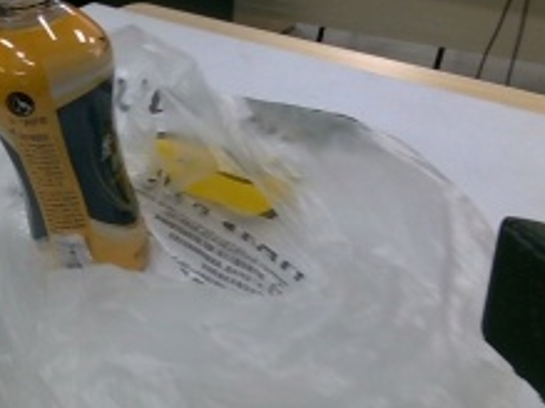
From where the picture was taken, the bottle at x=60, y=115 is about 20.6 cm away.
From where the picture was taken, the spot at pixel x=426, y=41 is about 159.1 cm away.
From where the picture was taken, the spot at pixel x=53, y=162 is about 21.7 cm away.
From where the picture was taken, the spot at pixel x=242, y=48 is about 51.9 cm away.
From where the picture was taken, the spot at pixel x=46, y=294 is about 25.2 cm away.
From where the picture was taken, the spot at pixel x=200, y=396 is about 21.9 cm away.
